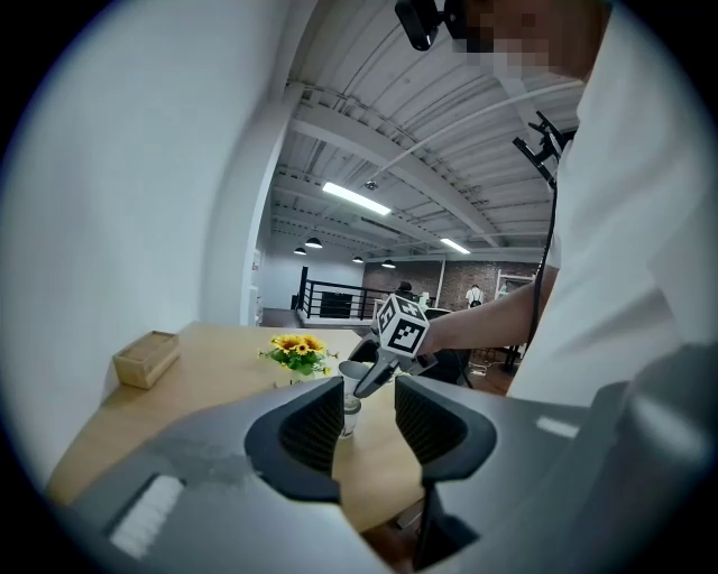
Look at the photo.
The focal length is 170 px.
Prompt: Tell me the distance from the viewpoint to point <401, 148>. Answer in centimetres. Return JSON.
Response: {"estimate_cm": 165.0}

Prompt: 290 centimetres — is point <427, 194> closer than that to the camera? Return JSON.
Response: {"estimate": true}

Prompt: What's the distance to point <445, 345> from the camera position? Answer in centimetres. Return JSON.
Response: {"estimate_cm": 29.4}

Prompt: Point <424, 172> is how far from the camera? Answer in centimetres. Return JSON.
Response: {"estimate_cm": 187.2}

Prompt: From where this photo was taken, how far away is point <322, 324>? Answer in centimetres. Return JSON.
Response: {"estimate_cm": 358.3}

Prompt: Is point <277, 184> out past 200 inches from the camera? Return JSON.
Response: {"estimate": false}

